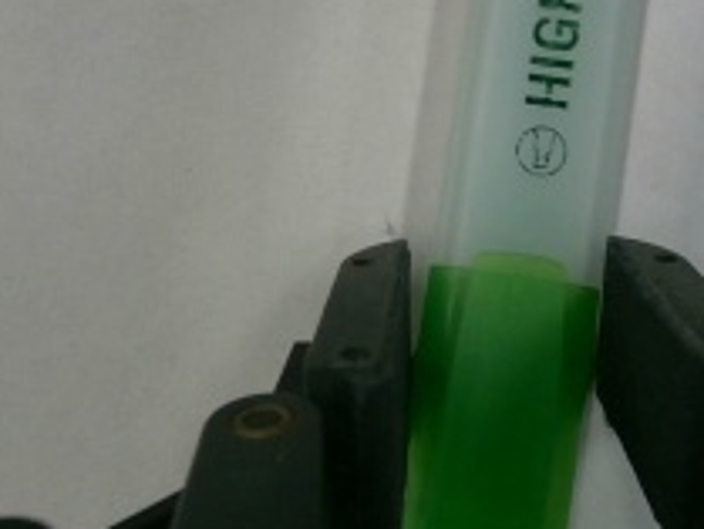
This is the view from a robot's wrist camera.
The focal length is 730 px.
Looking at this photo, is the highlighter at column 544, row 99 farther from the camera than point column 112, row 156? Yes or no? no
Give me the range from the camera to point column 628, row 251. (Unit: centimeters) 8.6 cm, roughly.
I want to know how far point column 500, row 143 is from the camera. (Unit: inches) Looks like 3.6 in.
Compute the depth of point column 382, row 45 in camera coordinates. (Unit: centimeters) The camera is 11.7 cm from point column 382, row 45.
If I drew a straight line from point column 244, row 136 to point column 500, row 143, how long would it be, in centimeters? Roughly 4.5 cm in a straight line.
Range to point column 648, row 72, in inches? About 4.4 in.
